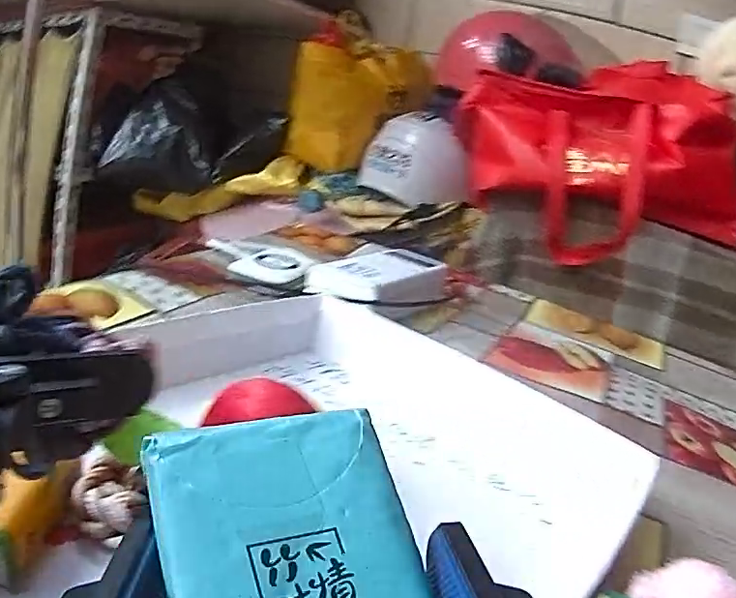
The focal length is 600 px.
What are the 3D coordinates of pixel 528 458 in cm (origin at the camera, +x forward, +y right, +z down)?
(31.4, 9.0, 8.5)

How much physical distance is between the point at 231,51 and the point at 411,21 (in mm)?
410

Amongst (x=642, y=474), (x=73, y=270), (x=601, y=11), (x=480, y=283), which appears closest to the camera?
(x=642, y=474)

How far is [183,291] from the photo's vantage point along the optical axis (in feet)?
1.571

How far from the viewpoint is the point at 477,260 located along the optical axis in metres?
0.850

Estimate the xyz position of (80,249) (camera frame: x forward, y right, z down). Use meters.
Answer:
(1.116, -0.579, -0.115)

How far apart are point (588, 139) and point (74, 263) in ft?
3.180

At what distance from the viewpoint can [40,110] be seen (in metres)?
1.006

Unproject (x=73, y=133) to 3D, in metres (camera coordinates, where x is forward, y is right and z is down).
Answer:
(1.003, -0.543, -0.331)

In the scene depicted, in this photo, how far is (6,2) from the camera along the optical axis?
3.272 feet

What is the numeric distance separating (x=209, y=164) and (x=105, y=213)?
0.956ft

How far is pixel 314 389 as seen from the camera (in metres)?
0.361

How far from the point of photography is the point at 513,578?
0.232 meters

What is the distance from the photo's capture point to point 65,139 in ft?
3.346

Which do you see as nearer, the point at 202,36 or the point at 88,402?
the point at 88,402

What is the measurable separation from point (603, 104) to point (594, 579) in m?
0.706

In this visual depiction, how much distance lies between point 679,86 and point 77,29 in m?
1.037

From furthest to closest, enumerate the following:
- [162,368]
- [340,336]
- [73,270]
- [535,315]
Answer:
[73,270], [535,315], [340,336], [162,368]

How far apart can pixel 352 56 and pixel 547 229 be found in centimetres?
46.7

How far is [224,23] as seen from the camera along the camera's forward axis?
45.23 inches

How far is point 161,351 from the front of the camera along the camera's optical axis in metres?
0.323

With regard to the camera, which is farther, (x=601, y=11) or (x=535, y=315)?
(x=601, y=11)

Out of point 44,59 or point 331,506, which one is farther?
point 44,59
